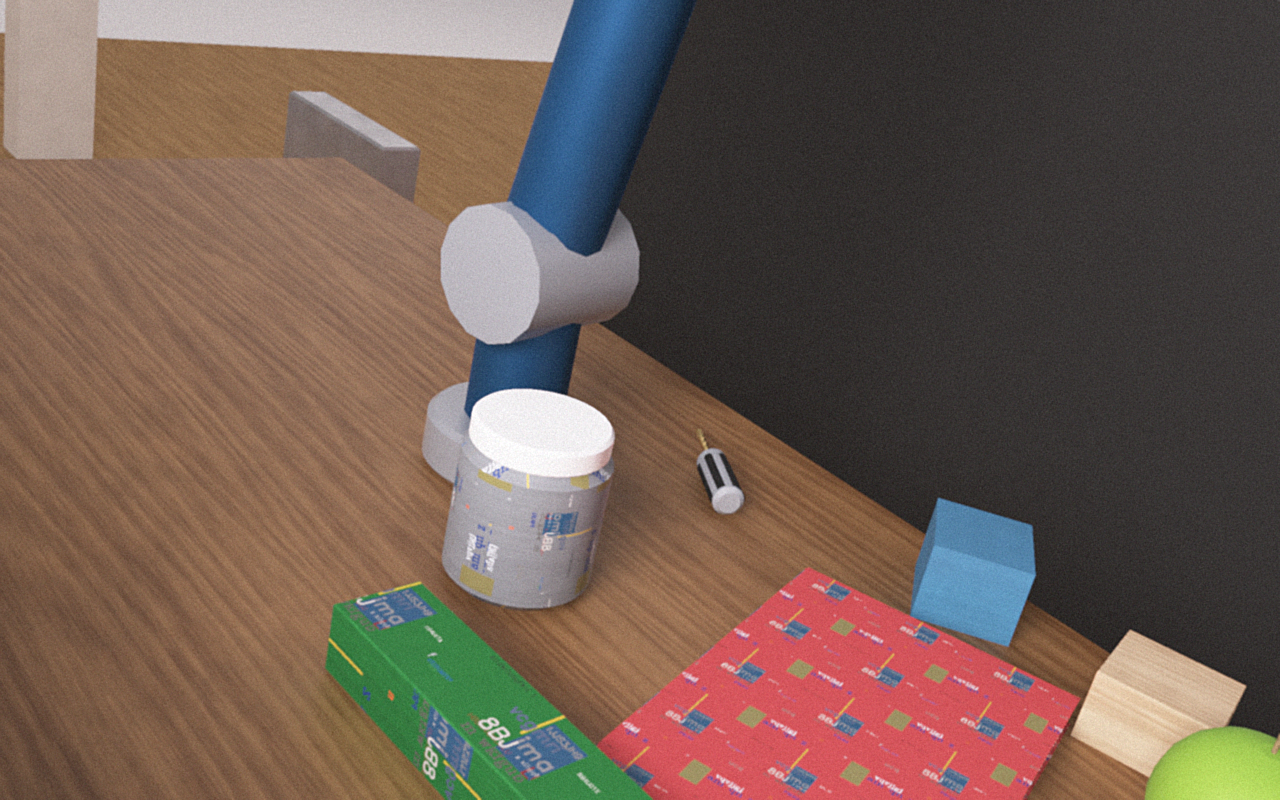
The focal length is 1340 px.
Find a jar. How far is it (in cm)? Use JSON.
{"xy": [528, 499], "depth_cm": 68.5}
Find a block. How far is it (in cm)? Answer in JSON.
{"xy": [973, 572], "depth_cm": 77.8}
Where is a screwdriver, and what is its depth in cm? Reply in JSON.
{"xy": [718, 479], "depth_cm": 86.5}
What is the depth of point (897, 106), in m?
1.259
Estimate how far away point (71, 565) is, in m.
0.674
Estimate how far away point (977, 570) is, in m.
0.777
